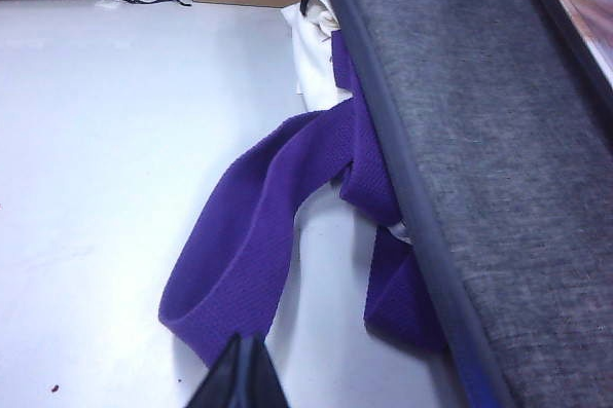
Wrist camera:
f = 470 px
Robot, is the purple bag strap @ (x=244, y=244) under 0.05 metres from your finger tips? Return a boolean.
false
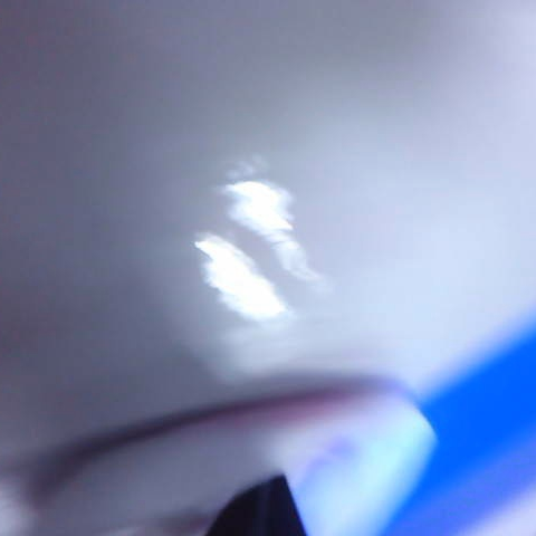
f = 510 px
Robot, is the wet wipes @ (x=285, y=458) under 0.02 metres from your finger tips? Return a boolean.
true
